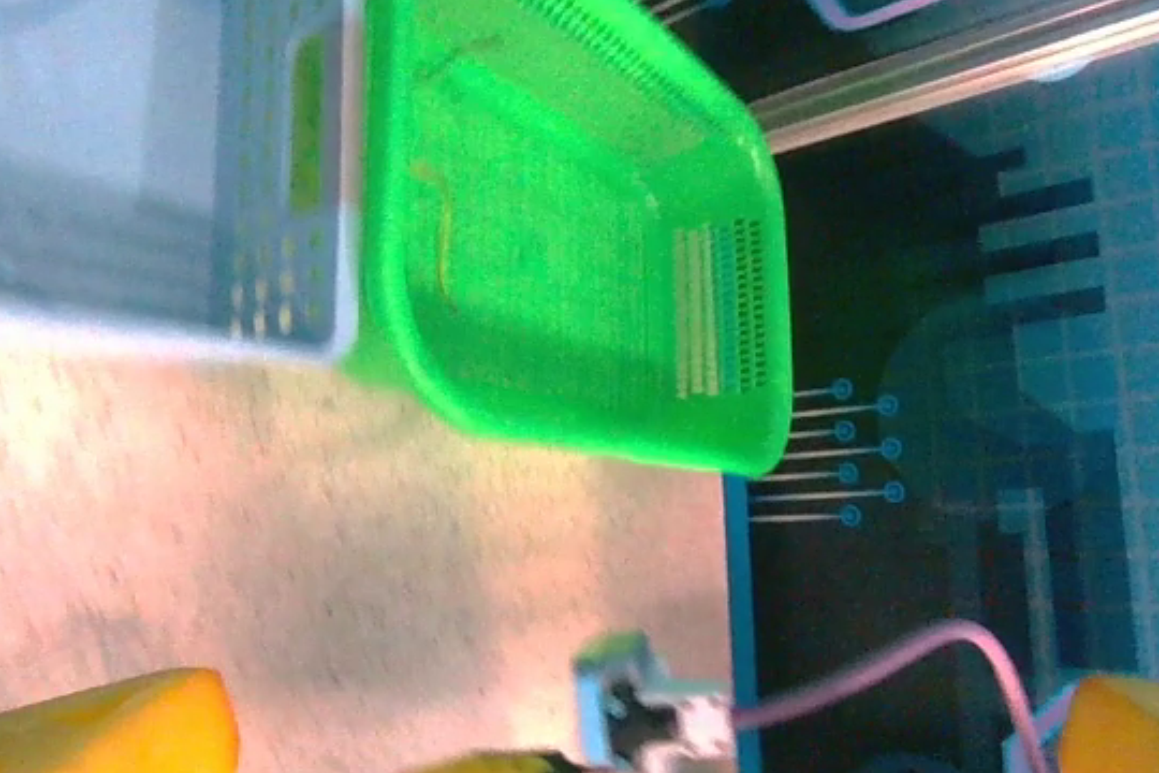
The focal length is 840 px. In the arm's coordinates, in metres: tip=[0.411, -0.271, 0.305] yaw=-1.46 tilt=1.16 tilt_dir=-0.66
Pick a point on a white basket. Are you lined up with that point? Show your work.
White basket: pixel (153, 52)
Spot straight below the gripper: left of the image
Offset right in the image ≈ 0.056 m
Offset up in the image ≈ 0.238 m
Image right, in the arm's axes = (cos(yaw), sin(yaw)) = (cos(-1.46), sin(-1.46)) = (0.111, -0.994)
Image up, in the arm's axes = (-sin(yaw), cos(yaw)) = (0.994, 0.111)
Move = offset right × image right + offset up × image up = 0.056 × (0.111, -0.994) + 0.238 × (0.994, 0.111) = (0.243, -0.029) m
New position = tip + move = (0.411, -0.271) + (0.243, -0.029) = (0.654, -0.300) m
Length of the move = √(0.243² + (-0.029)²) = 0.245 m
Lined up (within 0.02 m)? 0.245 ≥ 0.02, so no
